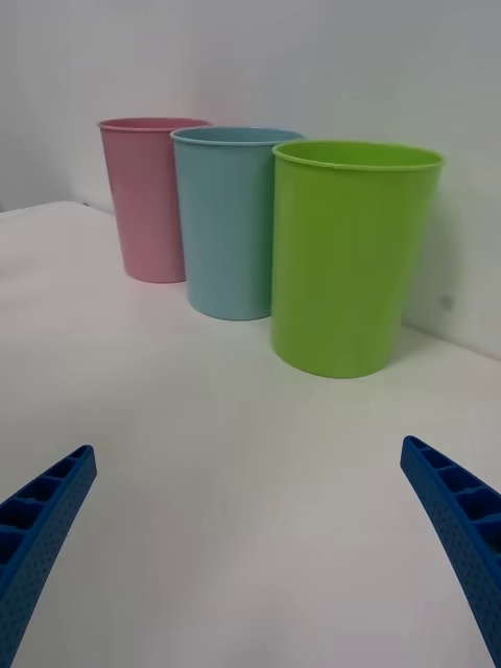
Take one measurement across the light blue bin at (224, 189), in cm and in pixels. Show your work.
Physical size ≈ 26.2 cm
Opposite edges: (229, 318), (236, 127)
Size in pixels = √((236 - 229)² + (318 - 127)²) = 191 px
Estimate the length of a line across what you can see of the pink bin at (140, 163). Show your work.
Physical size ≈ 26.4 cm
Opposite edges: (153, 118), (153, 282)
Size in pixels = 282 - 118 = 164 px
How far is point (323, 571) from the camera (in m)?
0.276
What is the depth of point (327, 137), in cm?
52.1
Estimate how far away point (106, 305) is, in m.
0.586
